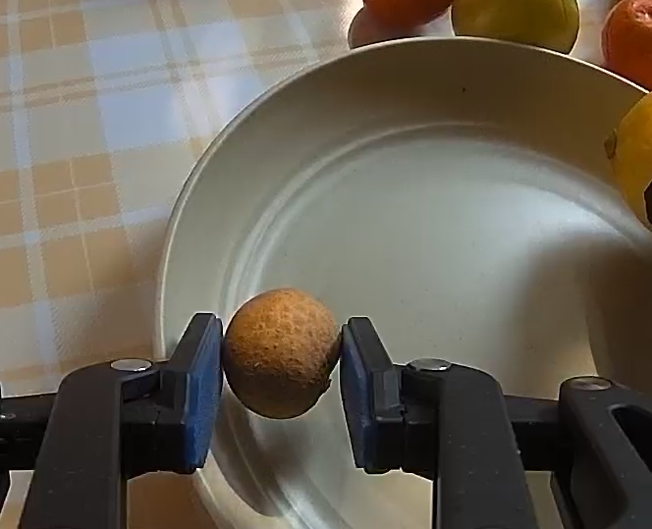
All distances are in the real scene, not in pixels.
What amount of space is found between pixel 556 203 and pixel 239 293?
0.11 metres

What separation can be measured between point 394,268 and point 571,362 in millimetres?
58

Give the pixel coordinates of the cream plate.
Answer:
(388, 121)

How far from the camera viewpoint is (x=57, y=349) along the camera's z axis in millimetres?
186

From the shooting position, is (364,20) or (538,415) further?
(364,20)

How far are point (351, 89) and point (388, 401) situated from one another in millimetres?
133

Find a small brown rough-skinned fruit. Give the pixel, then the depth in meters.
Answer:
(281,353), 0.143 meters

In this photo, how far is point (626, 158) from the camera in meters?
0.20

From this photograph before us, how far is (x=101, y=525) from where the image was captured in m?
0.07

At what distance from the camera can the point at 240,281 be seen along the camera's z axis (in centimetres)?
19.4

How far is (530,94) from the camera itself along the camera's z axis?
23.8cm

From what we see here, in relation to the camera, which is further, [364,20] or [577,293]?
[364,20]

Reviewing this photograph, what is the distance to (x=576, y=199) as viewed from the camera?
0.23 m

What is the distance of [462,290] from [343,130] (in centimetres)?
6.1

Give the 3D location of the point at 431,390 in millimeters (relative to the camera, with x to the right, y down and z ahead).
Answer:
(16, 19, 109)

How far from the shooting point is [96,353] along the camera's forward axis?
7.37 inches

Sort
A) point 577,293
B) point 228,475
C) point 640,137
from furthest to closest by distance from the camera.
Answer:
point 577,293, point 640,137, point 228,475

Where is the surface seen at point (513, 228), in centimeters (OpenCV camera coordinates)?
(5.8, -1.0, 22.3)

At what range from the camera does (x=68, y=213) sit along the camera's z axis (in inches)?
8.23
